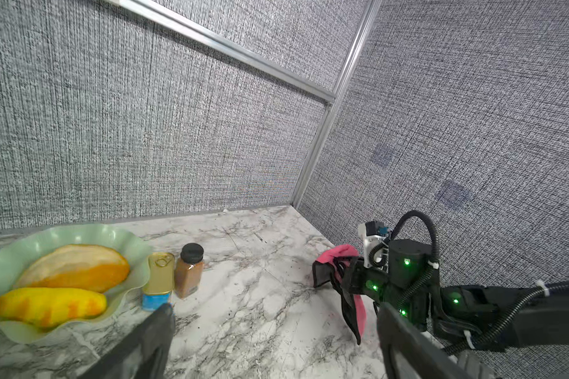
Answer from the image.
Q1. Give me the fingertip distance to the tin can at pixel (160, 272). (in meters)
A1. 0.406 m

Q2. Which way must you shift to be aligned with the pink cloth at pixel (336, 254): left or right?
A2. right

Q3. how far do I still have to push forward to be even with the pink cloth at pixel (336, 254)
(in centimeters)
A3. 31.3 cm

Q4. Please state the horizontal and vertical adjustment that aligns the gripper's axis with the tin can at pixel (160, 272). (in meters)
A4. 0.221 m left and 0.235 m down

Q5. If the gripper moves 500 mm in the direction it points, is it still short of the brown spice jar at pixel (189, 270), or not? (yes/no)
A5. no

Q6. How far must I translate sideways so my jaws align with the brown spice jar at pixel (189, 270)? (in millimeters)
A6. 159 mm left

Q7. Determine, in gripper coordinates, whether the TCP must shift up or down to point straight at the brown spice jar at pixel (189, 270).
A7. down

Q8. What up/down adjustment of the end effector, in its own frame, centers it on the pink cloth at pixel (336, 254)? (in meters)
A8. 0.251 m down

